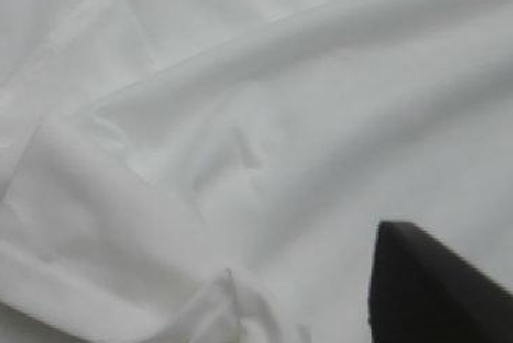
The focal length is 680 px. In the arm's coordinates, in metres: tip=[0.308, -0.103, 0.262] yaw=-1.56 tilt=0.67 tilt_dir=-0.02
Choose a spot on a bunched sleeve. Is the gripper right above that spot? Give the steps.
Bunched sleeve: pixel (208, 324)
Spot straight below the gripper: (173, 293)
Gap right in the picture ~ 0.015 m
Gap up in the picture ~ -0.013 m
Picture right, in the arm's axes = (cos(yaw), sin(yaw)) = (cos(-1.56), sin(-1.56)) = (0.011, -1.000)
Picture up, in the arm's axes = (-sin(yaw), cos(yaw)) = (1.000, 0.011)
Move = gap right * picture right + gap up * picture up = 0.015 * (0.011, -1.000) + (-0.013) * (1.000, 0.011) = (-0.013, -0.015) m
Goal = tip + move = (0.308, -0.103) + (-0.013, -0.015) = (0.295, -0.118) m
Length of the move = sqrt((-0.013)**2 + (-0.015)**2) = 0.01985 m
Lined up (within 0.02 m)? 0.01985 < 0.02, so yes
